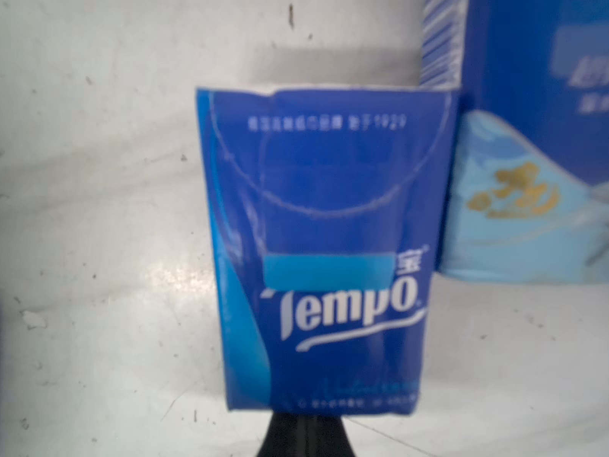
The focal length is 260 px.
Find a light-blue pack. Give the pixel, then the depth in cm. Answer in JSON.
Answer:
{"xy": [566, 158], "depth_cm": 5.0}

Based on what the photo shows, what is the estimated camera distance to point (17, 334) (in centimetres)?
9.4

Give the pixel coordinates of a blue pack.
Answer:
(318, 237)

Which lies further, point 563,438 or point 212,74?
point 563,438

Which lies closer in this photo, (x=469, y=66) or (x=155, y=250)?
(x=469, y=66)

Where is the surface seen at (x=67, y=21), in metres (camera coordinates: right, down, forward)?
(-0.064, -0.052, 0.070)

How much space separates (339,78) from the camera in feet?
0.239

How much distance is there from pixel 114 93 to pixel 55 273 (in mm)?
61

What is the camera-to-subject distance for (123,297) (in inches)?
3.54

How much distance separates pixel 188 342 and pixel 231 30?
3.76 inches

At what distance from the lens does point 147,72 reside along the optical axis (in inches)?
2.86

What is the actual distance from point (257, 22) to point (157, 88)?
0.033 metres

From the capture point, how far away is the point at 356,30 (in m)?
0.070

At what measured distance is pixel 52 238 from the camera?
0.085 meters

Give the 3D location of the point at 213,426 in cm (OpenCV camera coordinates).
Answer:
(-3.7, 7.5, 10.4)

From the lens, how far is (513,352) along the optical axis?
94 mm

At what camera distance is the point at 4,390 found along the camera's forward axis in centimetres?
10.0

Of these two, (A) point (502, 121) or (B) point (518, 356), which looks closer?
(A) point (502, 121)

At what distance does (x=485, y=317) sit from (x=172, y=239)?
0.112 meters
